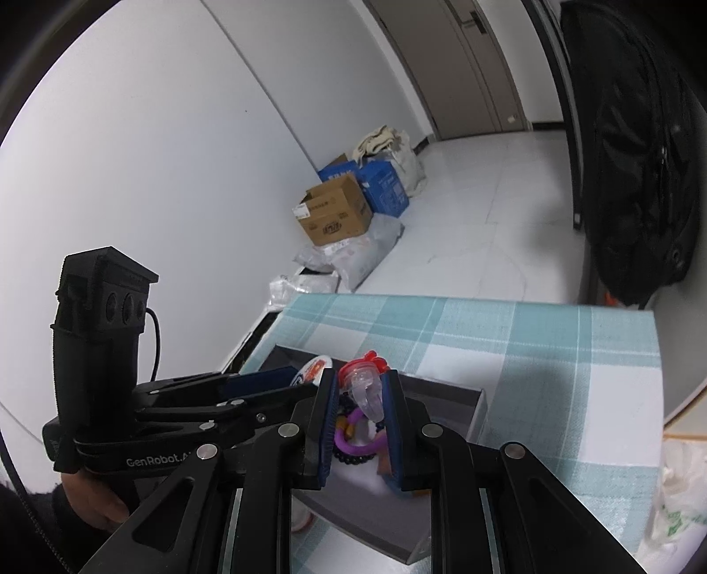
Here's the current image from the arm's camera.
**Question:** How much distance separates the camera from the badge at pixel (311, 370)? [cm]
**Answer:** About 16.6 centimetres.

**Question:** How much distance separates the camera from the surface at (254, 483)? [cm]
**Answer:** About 5.3 centimetres.

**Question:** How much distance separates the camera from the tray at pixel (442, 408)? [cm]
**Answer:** About 15.7 centimetres.

